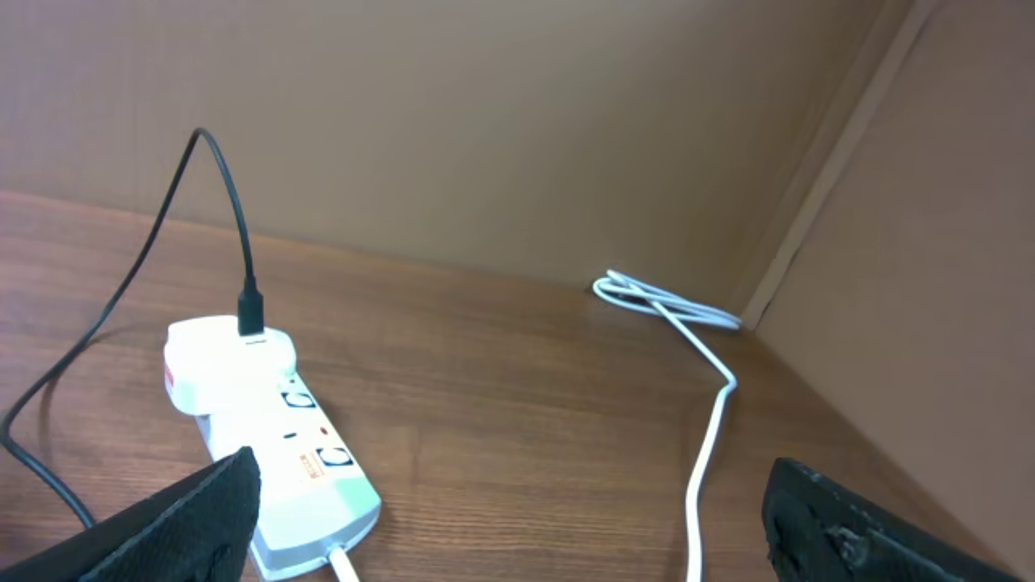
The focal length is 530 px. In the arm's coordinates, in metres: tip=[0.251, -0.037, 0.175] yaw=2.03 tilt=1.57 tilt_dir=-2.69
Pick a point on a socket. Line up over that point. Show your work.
Socket: pixel (266, 445)
Going straight down, the gripper lands: below the picture
Gap right in the picture ≈ -0.097 m
Gap up in the picture ≈ 0.158 m
Picture right, in the arm's axes = (cos(yaw), sin(yaw)) = (cos(2.03), sin(2.03)) = (-0.443, 0.896)
Picture up, in the arm's axes = (-sin(yaw), cos(yaw)) = (-0.896, -0.443)
Move = gap right × picture right + gap up × picture up = -0.097 × (-0.443, 0.896) + 0.158 × (-0.896, -0.443) = (-0.099, -0.157) m
Target = tip + move = (0.251, -0.037) + (-0.099, -0.157) = (0.152, -0.194) m
Length of the move = √((-0.099)² + (-0.157)²) = 0.186 m
Lined up to begin with (within 0.02 m)? 0.186 ≥ 0.02, so no
